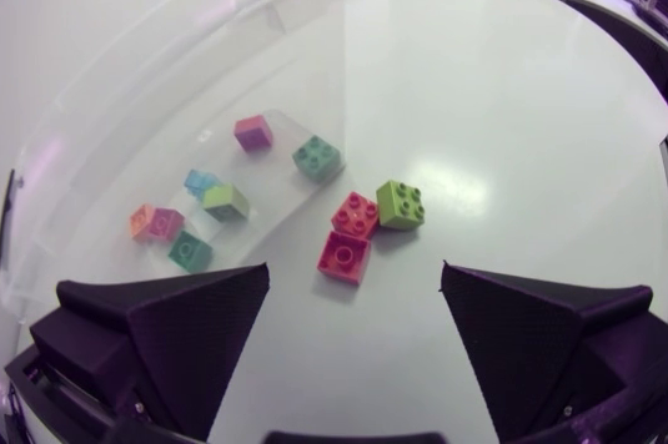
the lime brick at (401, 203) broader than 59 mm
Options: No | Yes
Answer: No
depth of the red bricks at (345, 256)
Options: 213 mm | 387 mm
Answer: 213 mm
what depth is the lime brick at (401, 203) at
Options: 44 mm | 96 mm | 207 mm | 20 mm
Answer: 207 mm
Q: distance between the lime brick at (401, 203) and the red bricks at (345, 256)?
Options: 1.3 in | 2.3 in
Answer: 2.3 in
